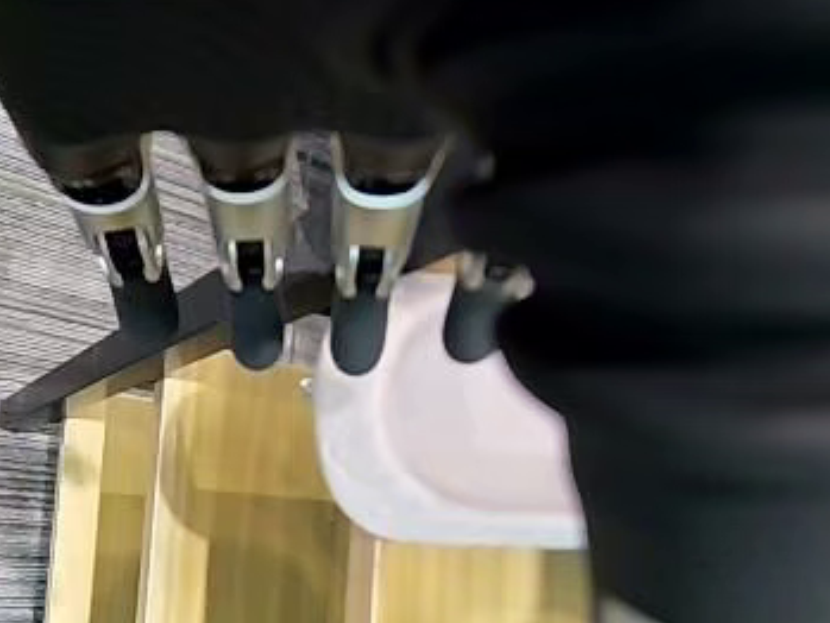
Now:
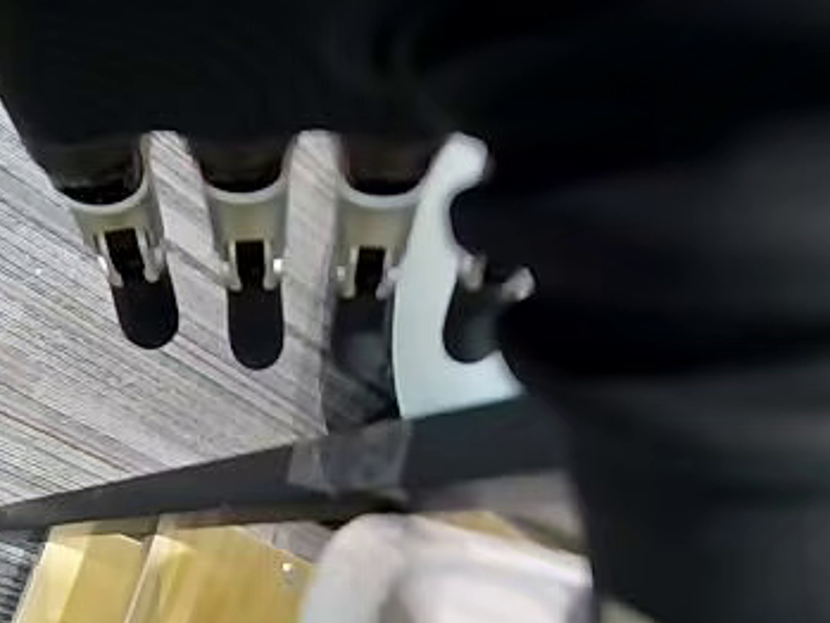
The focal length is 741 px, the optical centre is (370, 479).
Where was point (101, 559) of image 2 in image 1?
[122, 425]
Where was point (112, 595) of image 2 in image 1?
[142, 457]
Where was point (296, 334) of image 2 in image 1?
hidden
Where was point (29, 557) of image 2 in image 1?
[54, 440]
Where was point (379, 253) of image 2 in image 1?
on the gripper
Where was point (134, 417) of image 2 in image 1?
hidden
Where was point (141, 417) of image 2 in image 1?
hidden
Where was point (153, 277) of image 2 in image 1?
on the gripper
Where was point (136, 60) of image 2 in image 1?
on the gripper
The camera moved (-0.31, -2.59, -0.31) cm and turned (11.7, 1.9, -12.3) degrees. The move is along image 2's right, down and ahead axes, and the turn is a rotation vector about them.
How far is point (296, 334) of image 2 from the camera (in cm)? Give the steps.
In image 1: hidden, so can't triangulate
Estimated depth ≈ 78.4 cm
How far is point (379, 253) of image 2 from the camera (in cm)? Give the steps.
In image 1: it moves with the camera, so can't triangulate
Estimated depth ≈ 14.7 cm
